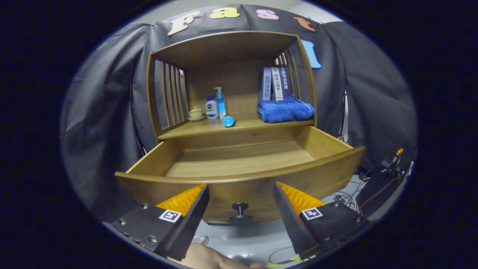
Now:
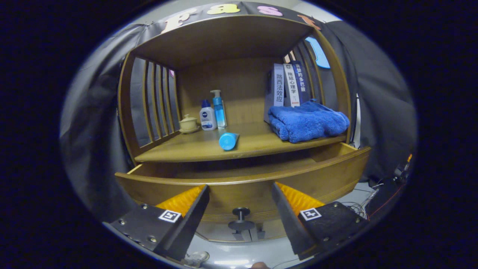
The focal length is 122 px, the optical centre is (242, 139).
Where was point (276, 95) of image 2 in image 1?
[264, 92]
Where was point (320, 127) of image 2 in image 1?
[288, 112]
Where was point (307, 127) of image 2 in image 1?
[280, 112]
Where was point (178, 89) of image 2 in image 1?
[187, 86]
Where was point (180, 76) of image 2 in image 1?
[188, 75]
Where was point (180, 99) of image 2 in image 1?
[188, 94]
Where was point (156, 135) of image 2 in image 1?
[171, 121]
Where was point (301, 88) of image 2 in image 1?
[284, 86]
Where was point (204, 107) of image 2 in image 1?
[209, 100]
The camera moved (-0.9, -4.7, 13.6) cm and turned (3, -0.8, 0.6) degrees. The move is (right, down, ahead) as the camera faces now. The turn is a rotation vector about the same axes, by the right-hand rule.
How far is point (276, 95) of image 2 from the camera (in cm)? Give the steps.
In image 1: (264, 92)
Lens distortion: too large to triangulate
Depth ≈ 37.0 cm
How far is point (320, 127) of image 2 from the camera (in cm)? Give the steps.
In image 1: (288, 112)
Lens distortion: too large to triangulate
Depth ≈ 20.5 cm
